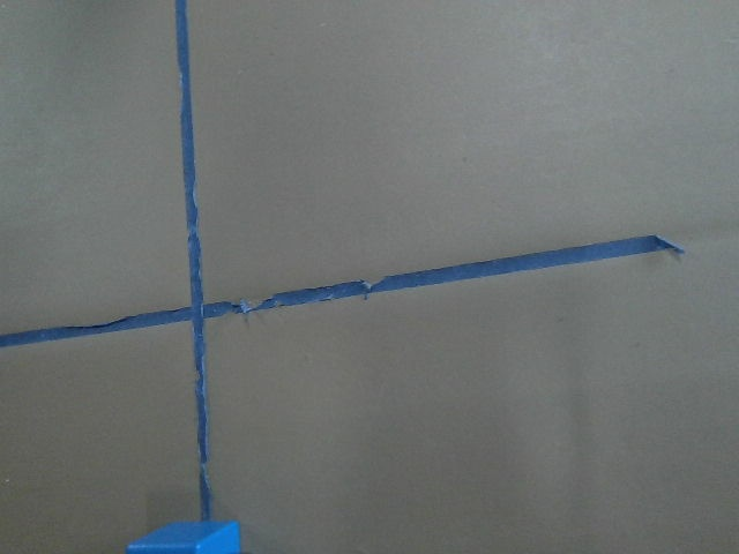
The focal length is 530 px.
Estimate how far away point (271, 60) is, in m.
0.401
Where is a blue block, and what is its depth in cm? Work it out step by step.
Position in the image: (183, 537)
Edge pixels: (141, 537), (239, 537)
Size in pixels = 239 - 141 = 98 px
Physical size: about 6.0 cm
Distance from the camera = focal length * physical size / size in pixels = 530 * 6.0 / 98 = 32.4 cm
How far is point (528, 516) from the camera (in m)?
0.315
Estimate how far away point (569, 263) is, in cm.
33.0
